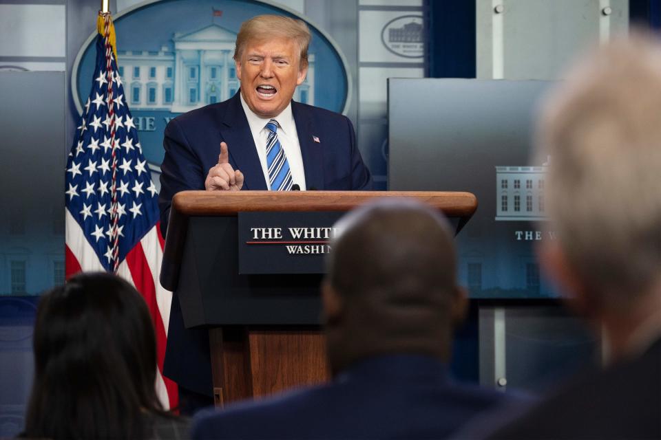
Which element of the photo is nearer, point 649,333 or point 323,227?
point 649,333

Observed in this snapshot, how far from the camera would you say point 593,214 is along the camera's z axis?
1189 millimetres

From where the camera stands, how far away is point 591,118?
1.17 meters

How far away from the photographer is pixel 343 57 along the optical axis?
951cm

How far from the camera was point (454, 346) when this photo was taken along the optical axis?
31.9 feet

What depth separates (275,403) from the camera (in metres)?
1.72

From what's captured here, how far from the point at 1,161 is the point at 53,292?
246 inches

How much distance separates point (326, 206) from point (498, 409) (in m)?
2.15

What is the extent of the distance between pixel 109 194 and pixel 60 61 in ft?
3.72

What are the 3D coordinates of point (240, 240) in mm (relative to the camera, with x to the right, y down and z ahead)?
(-198, 45, 3742)

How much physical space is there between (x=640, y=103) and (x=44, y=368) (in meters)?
1.53

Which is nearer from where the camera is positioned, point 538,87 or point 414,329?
point 414,329

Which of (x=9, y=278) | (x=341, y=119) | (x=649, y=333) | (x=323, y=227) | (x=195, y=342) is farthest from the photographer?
(x=9, y=278)

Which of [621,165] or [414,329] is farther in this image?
[414,329]

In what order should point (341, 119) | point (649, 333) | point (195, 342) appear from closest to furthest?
point (649, 333) → point (195, 342) → point (341, 119)

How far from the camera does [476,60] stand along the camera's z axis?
31.5 ft

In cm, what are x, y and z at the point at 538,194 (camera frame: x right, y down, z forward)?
(111, -14, 904)

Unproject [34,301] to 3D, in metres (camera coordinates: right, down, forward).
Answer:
(-1.64, 0.45, 9.40)

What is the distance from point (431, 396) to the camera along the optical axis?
167cm

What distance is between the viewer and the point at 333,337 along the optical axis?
5.72 ft

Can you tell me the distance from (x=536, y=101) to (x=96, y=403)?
22.7 feet

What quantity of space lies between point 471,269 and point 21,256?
239 centimetres

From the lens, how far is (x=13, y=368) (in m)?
9.28
